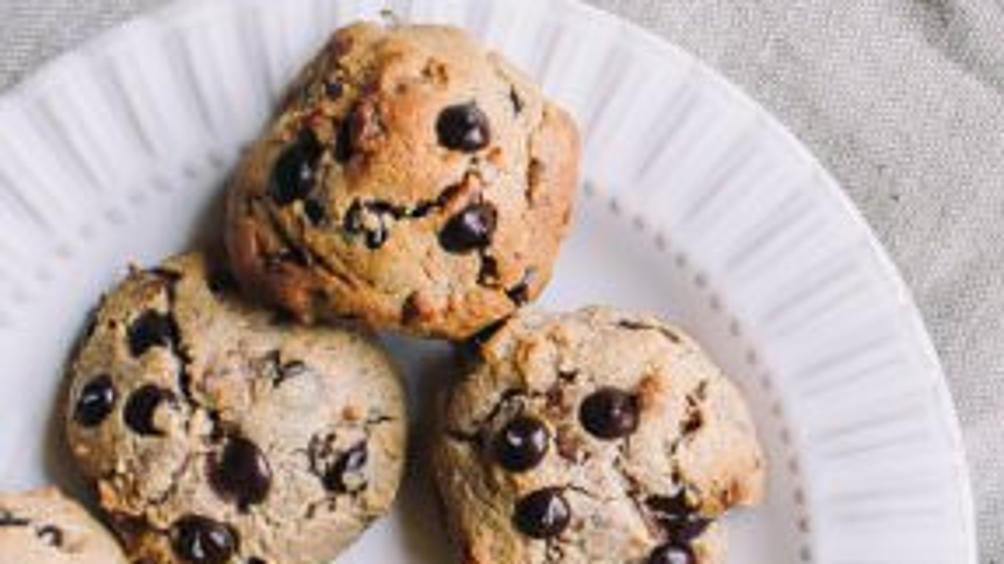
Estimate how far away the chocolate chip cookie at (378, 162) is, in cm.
70.7
